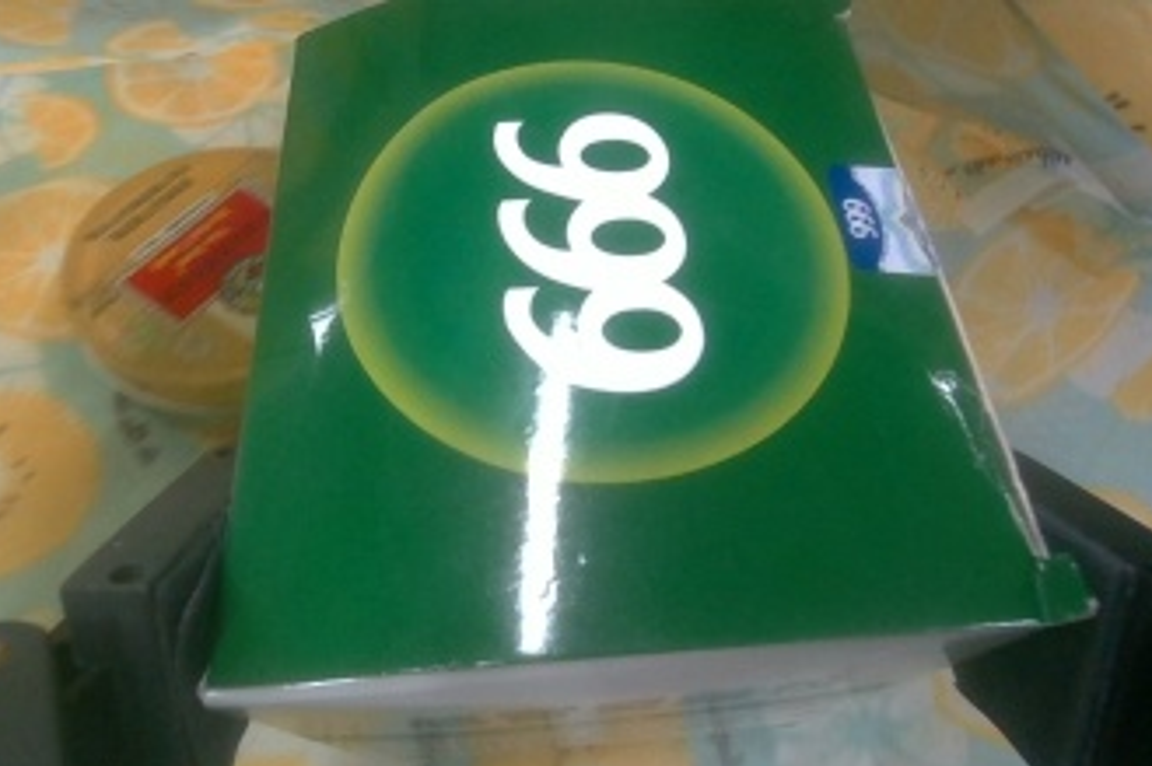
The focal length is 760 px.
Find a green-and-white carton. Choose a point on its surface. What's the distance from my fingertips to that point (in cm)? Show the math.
Where the fingertips would meet: pixel (598, 463), depth ≈ 11.2 cm
Green-and-white carton: pixel (628, 484), depth ≈ 6.0 cm
Forward = object depth − fingertip depth = 6.0 − 11.2 = -5.2 cm
Right of the fingertips ≈ -0.3 cm
Down from the fingertips ≈ -0.1 cm
Total distance = √(forward² + right² + down²) = √((-5.2)² + (-0.3)² + (-0.1)²) = 5.2 cm
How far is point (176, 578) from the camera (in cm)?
6.1
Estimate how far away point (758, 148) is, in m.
0.076
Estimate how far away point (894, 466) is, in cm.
6.1
